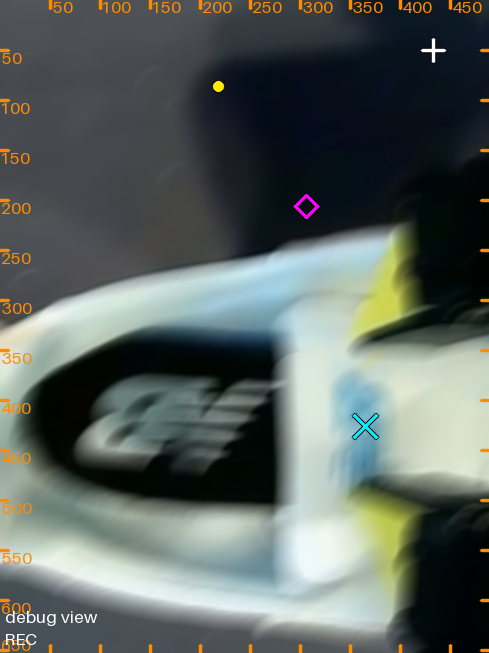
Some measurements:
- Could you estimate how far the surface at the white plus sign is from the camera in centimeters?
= 23.1
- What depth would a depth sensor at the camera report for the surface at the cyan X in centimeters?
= 11.4
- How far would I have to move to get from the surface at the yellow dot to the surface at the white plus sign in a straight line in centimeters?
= 11.7
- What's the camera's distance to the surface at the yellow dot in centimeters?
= 21.9
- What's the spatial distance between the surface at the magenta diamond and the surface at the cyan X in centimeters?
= 12.6
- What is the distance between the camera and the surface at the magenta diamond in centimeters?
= 21.7
